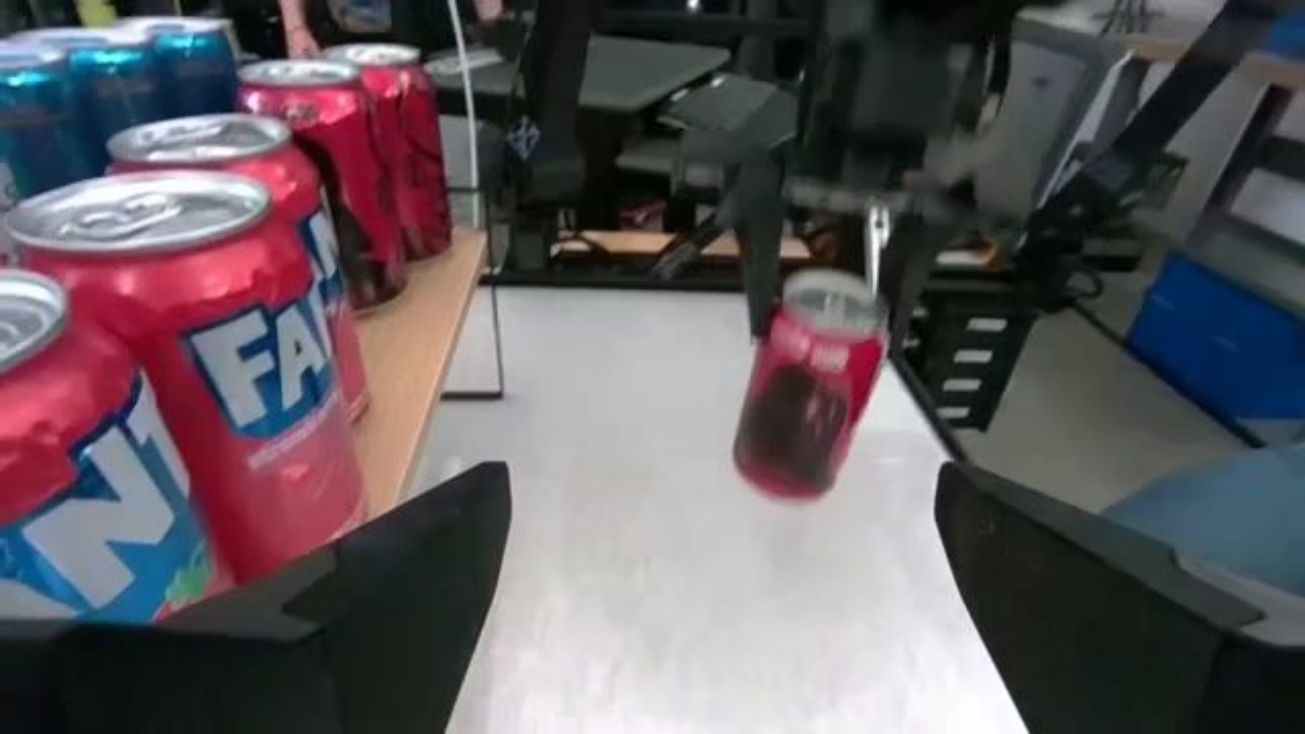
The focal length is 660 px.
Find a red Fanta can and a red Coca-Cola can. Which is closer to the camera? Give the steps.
Red Fanta can: pixel (237, 143), depth ≈ 21.0 cm
Red Coca-Cola can: pixel (818, 363), depth ≈ 31.6 cm
Comparison: 21.0 < 31.6
Closer: red Fanta can
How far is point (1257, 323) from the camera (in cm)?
208.6
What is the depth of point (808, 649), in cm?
37.4
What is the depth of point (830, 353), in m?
0.312
